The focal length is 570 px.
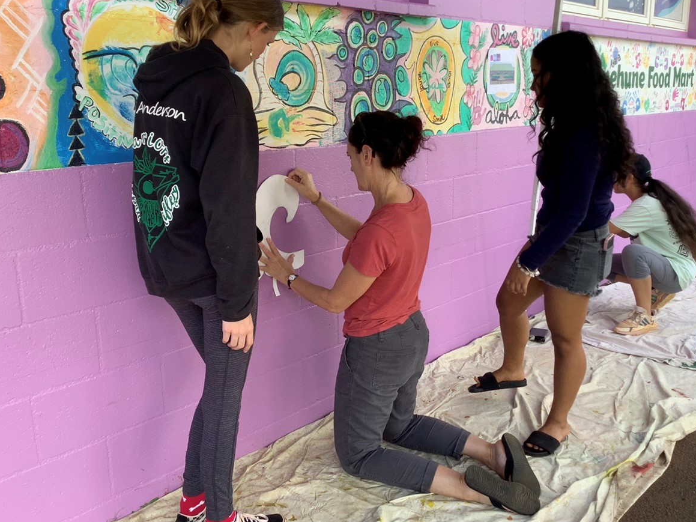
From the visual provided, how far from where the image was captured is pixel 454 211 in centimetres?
292

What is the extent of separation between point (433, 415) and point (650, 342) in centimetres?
151

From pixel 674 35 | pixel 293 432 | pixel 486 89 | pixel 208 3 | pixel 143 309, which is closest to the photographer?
pixel 208 3

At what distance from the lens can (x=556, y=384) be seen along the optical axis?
7.49 feet

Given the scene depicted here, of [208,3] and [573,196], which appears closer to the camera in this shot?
[208,3]

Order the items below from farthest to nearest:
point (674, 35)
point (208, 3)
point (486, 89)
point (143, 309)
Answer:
point (674, 35)
point (486, 89)
point (143, 309)
point (208, 3)

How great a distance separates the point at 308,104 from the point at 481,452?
1.44 metres

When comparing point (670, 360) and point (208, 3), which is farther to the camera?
point (670, 360)

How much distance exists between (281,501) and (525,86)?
2493 millimetres

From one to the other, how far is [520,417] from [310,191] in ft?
4.49

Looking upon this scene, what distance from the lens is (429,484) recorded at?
1908 mm

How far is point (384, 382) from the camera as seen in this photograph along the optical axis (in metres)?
1.92

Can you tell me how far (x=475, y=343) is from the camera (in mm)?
3225

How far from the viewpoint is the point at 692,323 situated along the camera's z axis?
3488 mm

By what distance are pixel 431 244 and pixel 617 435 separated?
3.77ft

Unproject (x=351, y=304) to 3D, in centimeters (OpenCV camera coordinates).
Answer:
(1, 15, 190)

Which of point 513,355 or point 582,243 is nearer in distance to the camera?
point 582,243

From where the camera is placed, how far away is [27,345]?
1583 mm

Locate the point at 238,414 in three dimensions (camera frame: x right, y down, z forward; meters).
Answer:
(-0.33, 0.46, 1.70)

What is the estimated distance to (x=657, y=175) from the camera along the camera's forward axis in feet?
15.0

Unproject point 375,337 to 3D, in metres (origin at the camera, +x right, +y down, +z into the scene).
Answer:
(0.09, 0.26, 1.90)

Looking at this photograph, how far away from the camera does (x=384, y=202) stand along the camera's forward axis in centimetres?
185

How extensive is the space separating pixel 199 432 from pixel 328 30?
1493mm
